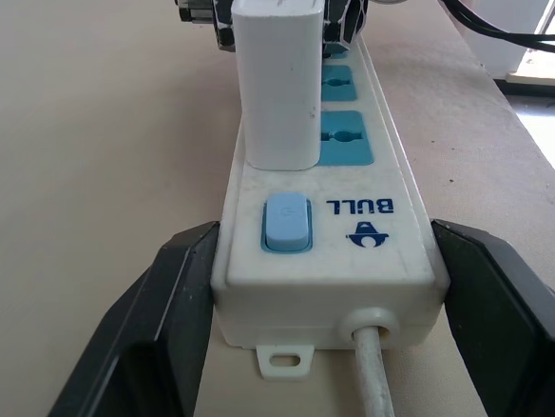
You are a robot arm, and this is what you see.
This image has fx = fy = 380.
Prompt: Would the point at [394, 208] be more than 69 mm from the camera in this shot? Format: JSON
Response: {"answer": true}

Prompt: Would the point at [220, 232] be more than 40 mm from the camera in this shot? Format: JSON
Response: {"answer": true}

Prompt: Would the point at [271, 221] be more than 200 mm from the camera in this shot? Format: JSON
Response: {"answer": false}

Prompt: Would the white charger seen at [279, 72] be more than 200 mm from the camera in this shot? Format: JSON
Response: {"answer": false}

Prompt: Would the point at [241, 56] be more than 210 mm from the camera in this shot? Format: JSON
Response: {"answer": false}

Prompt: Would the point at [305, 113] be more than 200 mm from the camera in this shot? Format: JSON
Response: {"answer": false}

